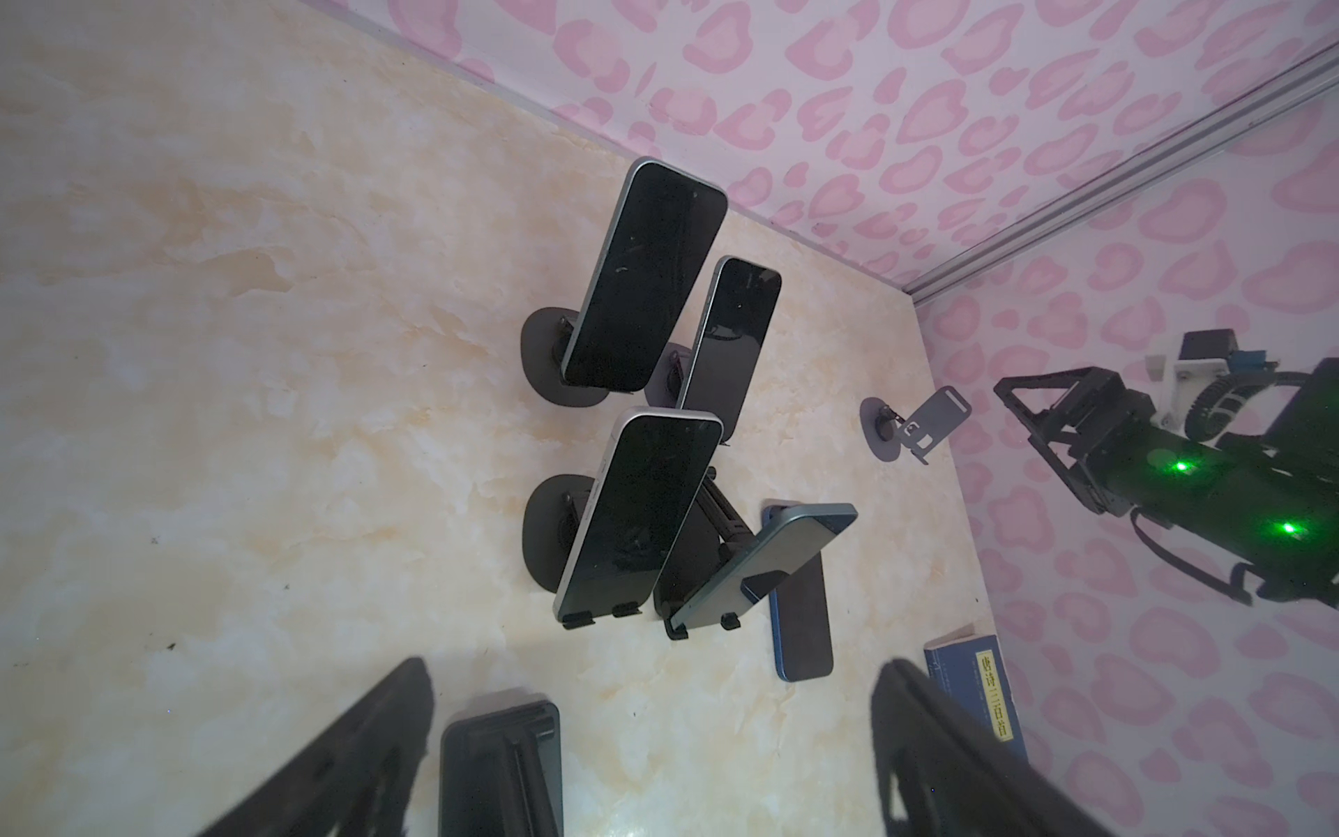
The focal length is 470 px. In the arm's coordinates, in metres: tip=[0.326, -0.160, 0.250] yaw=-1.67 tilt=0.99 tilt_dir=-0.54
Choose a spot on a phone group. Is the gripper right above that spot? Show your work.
Phone group: pixel (635, 519)
Going straight down, the gripper lands at: (424, 650)
Offset right in the picture ≈ 0.088 m
Offset up in the picture ≈ 0.065 m
Picture right, in the arm's axes = (cos(yaw), sin(yaw)) = (cos(-1.67), sin(-1.67)) = (-0.099, -0.995)
Picture up, in the arm's axes = (-sin(yaw), cos(yaw)) = (0.995, -0.099)
Move = offset right × picture right + offset up × picture up = 0.088 × (-0.099, -0.995) + 0.065 × (0.995, -0.099) = (0.056, -0.094) m
New position = tip + move = (0.326, -0.160) + (0.056, -0.094) = (0.382, -0.254) m
Distance to move = √(0.056² + (-0.094)²) = 0.109 m
Lined up (within 0.02 m)? 0.109 ≥ 0.02, so no
